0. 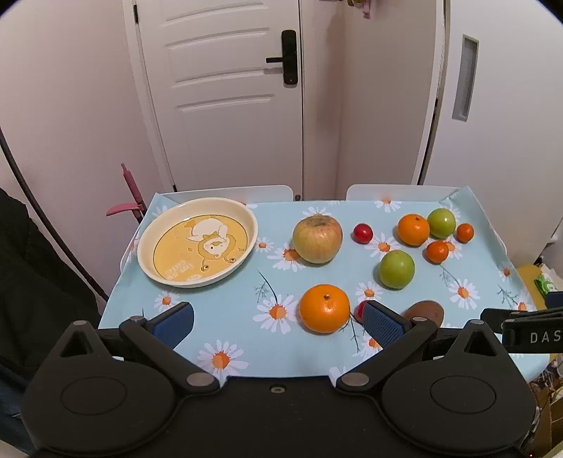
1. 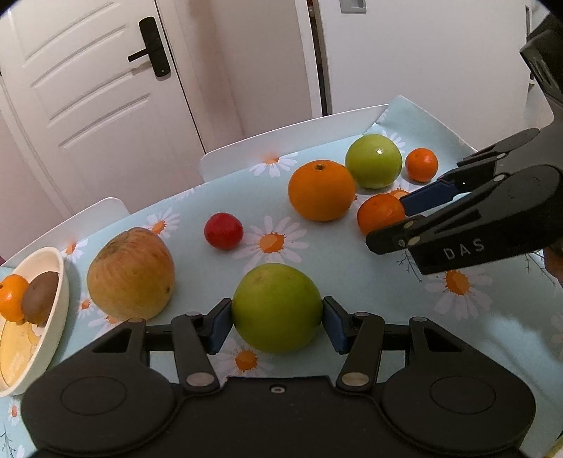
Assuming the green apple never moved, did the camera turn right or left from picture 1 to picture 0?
left

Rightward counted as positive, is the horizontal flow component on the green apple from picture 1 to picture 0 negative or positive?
positive

